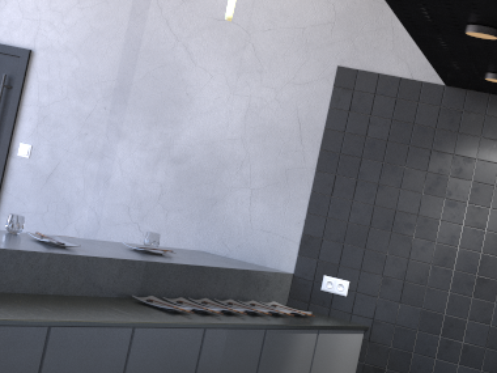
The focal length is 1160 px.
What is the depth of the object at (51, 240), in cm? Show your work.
Edges: (29, 234), (77, 247)
Actual size ~ 23.3 cm
Size in pixels = sqrt((77 - 29)**2 + (247 - 234)**2) = 50 px
Depth = focal length * actual size / size in pixels = 1160 * 23.3 / 50 = 540.6 cm
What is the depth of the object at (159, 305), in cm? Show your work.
Edges: (133, 298), (192, 310)
Actual size ~ 27.8 cm
Size in pixels = sqrt((192 - 133)**2 + (310 - 298)**2) = 60 px
Depth = focal length * actual size / size in pixels = 1160 * 27.8 / 60 = 537.5 cm
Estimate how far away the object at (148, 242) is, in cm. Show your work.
Edges: (124, 243), (173, 250)
Actual size ~ 25.5 cm
Size in pixels = sqrt((173 - 124)**2 + (250 - 243)**2) = 49 px
Depth = focal length * actual size / size in pixels = 1160 * 25.5 / 49 = 603.7 cm
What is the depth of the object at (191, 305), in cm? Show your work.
Edges: (167, 302), (223, 308)
Actual size ~ 26.7 cm
Size in pixels = sqrt((223 - 167)**2 + (308 - 302)**2) = 56 px
Depth = focal length * actual size / size in pixels = 1160 * 26.7 / 56 = 553.1 cm
